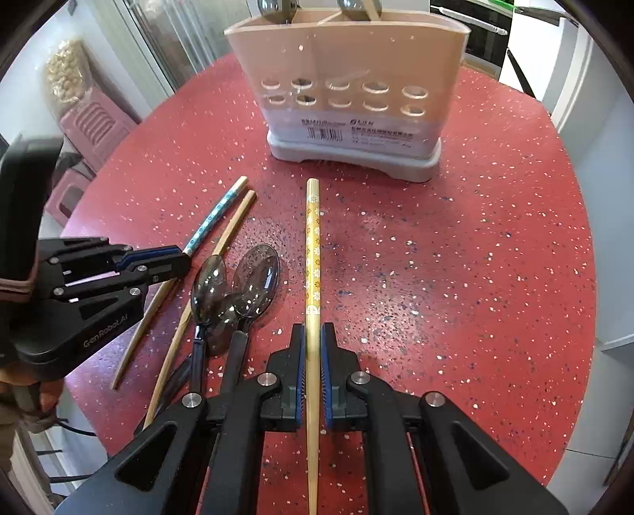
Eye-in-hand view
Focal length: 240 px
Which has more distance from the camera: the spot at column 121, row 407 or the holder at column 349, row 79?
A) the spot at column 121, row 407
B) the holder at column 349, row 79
A)
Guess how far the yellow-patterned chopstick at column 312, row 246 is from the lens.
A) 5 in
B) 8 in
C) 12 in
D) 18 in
A)
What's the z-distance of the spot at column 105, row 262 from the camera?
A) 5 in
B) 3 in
A)
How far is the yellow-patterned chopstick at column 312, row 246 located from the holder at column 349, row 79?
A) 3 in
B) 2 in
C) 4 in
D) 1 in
C)
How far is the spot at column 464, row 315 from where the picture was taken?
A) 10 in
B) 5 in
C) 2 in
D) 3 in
B)
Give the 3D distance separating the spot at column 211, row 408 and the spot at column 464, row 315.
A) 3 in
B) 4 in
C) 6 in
C)
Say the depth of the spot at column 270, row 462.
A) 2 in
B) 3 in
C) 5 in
C)
